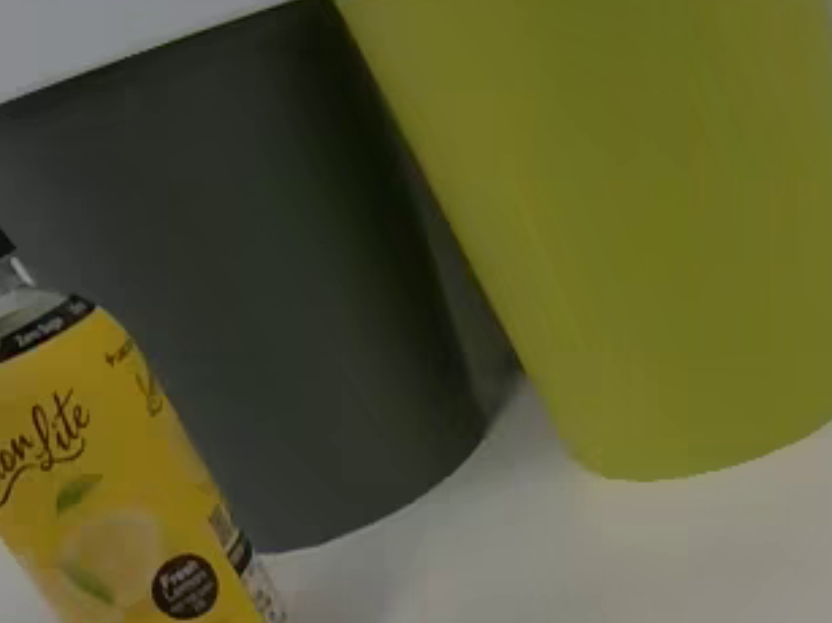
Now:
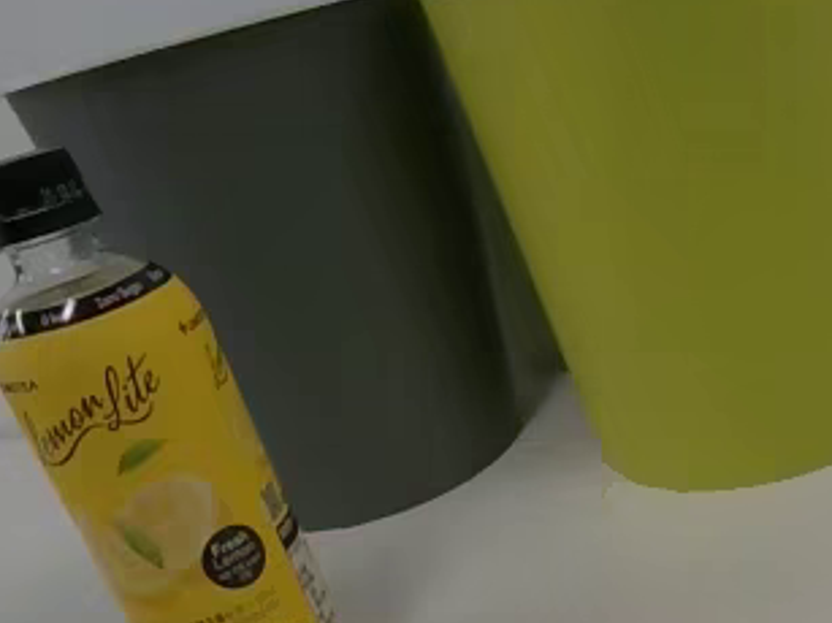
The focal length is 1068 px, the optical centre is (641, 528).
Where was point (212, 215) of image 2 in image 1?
[145, 240]
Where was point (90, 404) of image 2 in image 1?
[20, 445]
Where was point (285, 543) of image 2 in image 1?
[238, 568]
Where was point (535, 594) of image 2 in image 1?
[503, 598]
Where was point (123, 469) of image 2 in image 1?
[61, 508]
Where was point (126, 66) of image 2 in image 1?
[40, 95]
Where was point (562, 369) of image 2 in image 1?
[518, 368]
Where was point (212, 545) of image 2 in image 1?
[161, 577]
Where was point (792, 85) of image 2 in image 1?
[718, 60]
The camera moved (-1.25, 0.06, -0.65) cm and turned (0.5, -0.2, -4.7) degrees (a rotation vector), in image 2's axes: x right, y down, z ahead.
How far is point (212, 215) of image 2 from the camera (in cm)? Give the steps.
Same point in image 1: (145, 240)
Lens distortion: small
Corrected for the turn = (145, 240) rotated by (-0.5, 0.2, 4.7) degrees = (176, 211)
Shift in x = 176 − 212 = -36 px
Pixels from centre = 176 − 641 = -465 px
Depth = (focal length × move right − pixels from centre × move ahead) / shift = (1068 × (-1.25) − (-465) × (-0.65)) / (-36) = (-1335 − 302.25) / (-36) = -1637.25 / (-36) = 45.5 cm
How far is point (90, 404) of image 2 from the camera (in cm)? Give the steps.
Same point in image 1: (20, 445)
Lens distortion: small
Corrected for the turn = (20, 445) rotated by (-0.5, 0.2, 4.7) degrees = (34, 404)
Shift in x = 34 − 90 = -56 px
Pixels from centre = 34 − 641 = -607 px
Depth = (focal length × move right − pixels from centre × move ahead) / shift = (1068 × (-1.25) − (-607) × (-0.65)) / (-56) = (-1335 − 394.55) / (-56) = -1729.55 / (-56) = 30.9 cm
